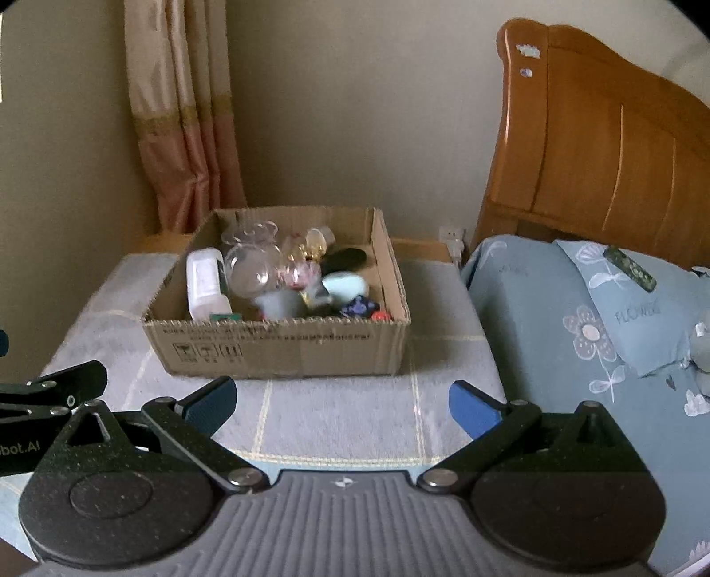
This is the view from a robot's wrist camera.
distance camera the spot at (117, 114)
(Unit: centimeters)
52.8 centimeters.
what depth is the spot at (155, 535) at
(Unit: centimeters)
3.6 centimeters.
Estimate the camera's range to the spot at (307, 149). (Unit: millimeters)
916 millimeters.
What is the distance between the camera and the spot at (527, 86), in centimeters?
58.2 centimeters.
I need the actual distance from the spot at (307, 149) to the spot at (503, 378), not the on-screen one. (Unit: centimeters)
81.4 centimeters.
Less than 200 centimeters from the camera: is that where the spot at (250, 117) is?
Yes.
